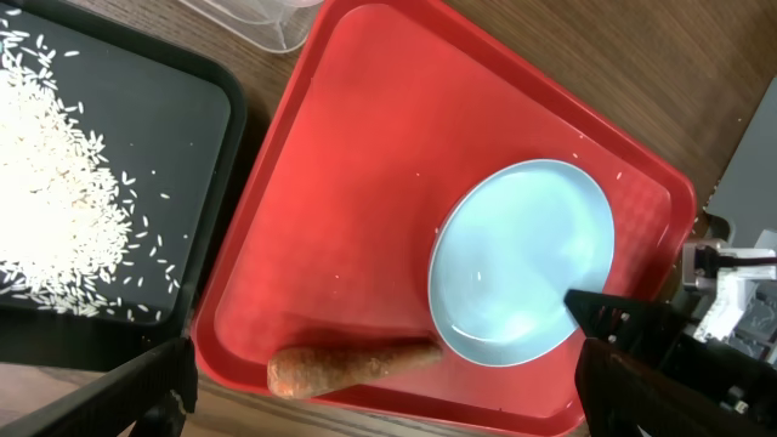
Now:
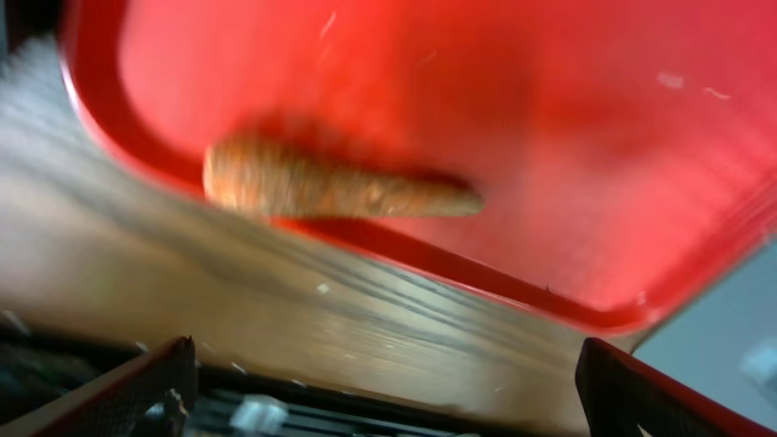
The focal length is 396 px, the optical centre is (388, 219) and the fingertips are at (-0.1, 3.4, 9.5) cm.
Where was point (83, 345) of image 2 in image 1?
out of view
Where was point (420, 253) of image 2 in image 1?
[407, 400]
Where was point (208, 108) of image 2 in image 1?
[266, 335]
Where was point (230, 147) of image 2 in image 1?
[285, 359]
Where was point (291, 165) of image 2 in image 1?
[322, 361]
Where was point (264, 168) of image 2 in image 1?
[307, 367]
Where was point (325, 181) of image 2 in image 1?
[344, 365]
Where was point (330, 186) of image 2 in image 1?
[347, 367]
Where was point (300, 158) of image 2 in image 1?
[326, 354]
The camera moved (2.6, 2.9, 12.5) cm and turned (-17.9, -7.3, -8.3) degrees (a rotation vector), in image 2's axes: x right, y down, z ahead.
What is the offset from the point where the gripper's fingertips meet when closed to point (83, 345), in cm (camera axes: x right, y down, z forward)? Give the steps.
Match in image 1: out of view, so can't triangulate
Estimated depth ≈ 25.1 cm
Right of the camera ≈ -19.7 cm
Down from the camera ≈ 8.1 cm
From the fingertips = (right, down, depth) - fingertips = (-19.7, 8.1, 25.1) - (-0.1, 3.4, 9.5) = (-19.6, 4.7, 15.6) cm
Between the fingers? no
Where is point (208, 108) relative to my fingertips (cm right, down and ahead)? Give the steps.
Match in image 1: (266, 335)
Lens distortion: small
Without the rotation = (266, 335) rotated by (17.9, 7.3, 8.3) degrees = (317, 193)
Disparity in x = 317 - 208 = 109 px
Pixels from centre = 317 - 388 = -71 px
Depth = (focal length × move right - pixels from centre × move ahead) / disparity = (396 × 2.6 - (-71) × 12.5) / 109 = (1029.6 - (-887.5)) / 109 = 1917.1 / 109 = 17.6 cm
Right of the camera = (x - centre x) × depth / focal length = (208 - 388) × 17.6 / 396 = -8.0 cm
Down from the camera = (y - centre y) × depth / focal length = (108 - 219) × 17.6 / 396 = -4.9 cm
From the fingertips = (right, down, depth) - fingertips = (-8.0, -4.9, 17.6) - (-0.1, 3.4, 9.5) = (-7.9, -8.3, 8.1) cm
Between the fingers? no
